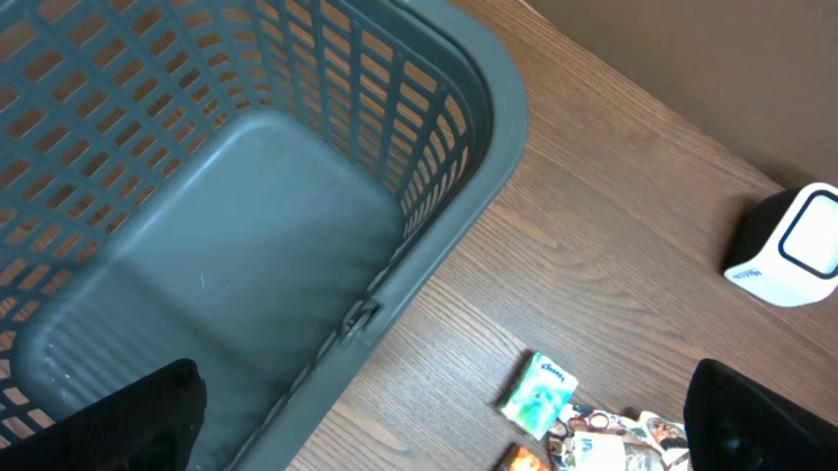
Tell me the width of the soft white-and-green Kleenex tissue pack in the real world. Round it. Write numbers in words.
Two inches
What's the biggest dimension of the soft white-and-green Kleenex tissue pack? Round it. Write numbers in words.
Three inches
